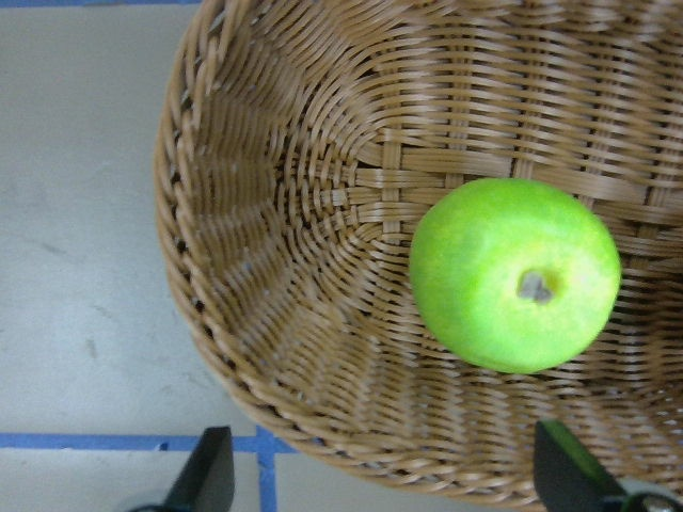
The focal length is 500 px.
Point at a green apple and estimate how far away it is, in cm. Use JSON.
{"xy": [515, 269], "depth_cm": 17.7}
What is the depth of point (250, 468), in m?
0.285
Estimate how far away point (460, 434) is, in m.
0.222
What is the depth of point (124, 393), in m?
0.277
